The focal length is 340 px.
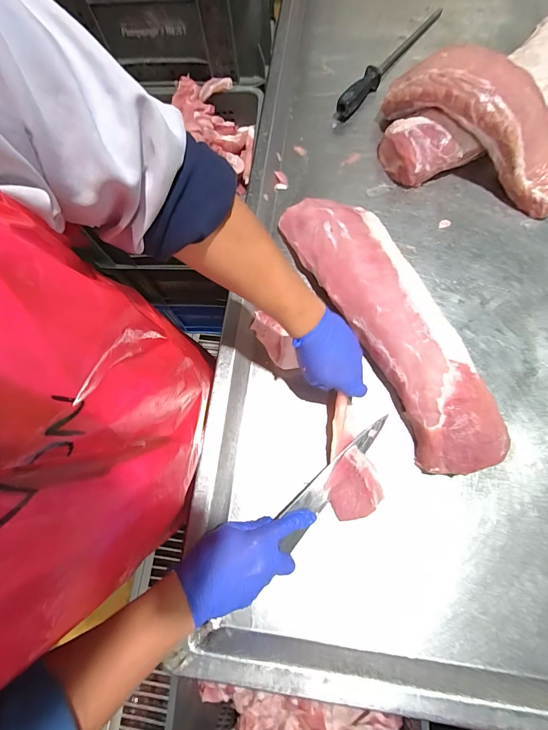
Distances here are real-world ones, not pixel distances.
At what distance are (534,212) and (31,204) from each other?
738 millimetres

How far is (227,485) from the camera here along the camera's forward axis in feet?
1.56

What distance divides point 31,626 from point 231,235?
0.34m

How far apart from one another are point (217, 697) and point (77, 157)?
112.4 cm

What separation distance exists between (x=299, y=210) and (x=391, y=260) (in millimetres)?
177

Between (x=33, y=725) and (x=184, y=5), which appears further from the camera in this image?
(x=184, y=5)

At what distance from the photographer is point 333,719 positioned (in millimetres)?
673

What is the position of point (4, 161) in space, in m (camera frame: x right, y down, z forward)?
(-0.154, -0.116, 0.194)

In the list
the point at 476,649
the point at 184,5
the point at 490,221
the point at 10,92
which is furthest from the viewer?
the point at 184,5

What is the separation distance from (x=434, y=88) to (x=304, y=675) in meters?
0.87

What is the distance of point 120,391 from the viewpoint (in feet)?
0.83

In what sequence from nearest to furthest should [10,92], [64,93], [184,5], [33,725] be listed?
[10,92] < [64,93] < [33,725] < [184,5]

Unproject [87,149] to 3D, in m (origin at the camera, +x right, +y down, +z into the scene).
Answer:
(-0.129, -0.149, 0.234)

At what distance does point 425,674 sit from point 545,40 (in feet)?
3.50

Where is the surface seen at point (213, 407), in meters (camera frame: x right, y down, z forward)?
(-0.088, 0.062, 0.496)

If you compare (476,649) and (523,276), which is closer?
(476,649)

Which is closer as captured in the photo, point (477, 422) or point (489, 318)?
point (477, 422)

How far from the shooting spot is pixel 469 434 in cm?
44.3

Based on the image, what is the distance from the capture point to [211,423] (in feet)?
1.60

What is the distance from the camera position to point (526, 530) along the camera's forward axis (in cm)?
45.0

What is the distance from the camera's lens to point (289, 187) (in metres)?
0.65

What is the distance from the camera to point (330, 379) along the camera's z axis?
0.43 meters

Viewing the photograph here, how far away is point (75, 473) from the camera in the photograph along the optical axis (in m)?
0.24
